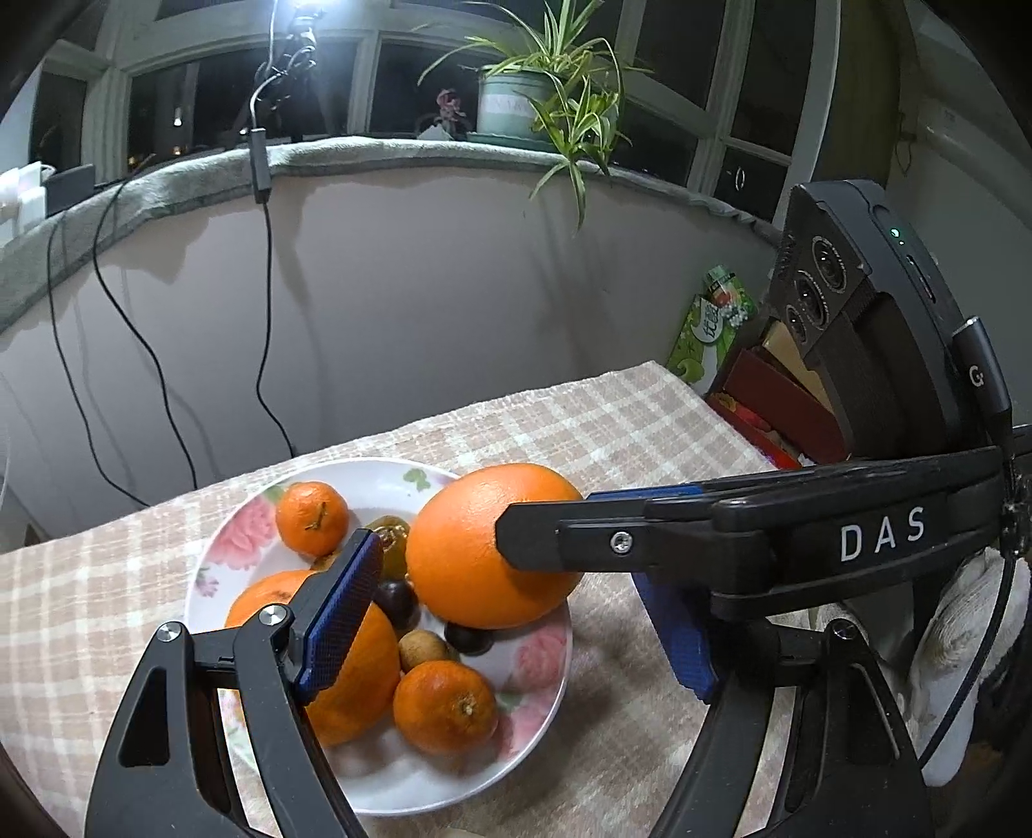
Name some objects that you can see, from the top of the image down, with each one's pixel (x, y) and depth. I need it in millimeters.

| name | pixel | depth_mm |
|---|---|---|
| green carton | [713, 321] | 690 |
| green fruit | [393, 531] | 181 |
| dark purple grape | [397, 599] | 164 |
| dark purple grape | [468, 641] | 155 |
| floral white plate | [527, 668] | 149 |

